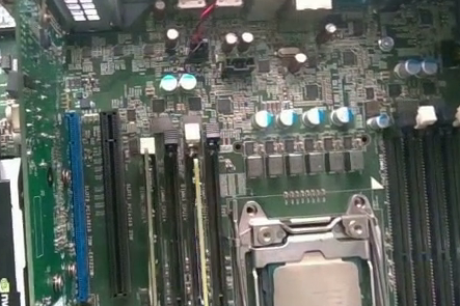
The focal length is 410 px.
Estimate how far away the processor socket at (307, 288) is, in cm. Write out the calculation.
Real size ≈ 7.5 cm
Endpoints: (238, 292), (387, 284)
Size in the image = √((387 - 238)² + (292 - 284)²) = 149 px
Depth = focal length × real size / size in the image = 410 × 7.5 / 149 = 20.6 cm
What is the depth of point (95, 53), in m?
0.208
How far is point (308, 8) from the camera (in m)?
0.185
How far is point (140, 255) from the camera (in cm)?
20.5
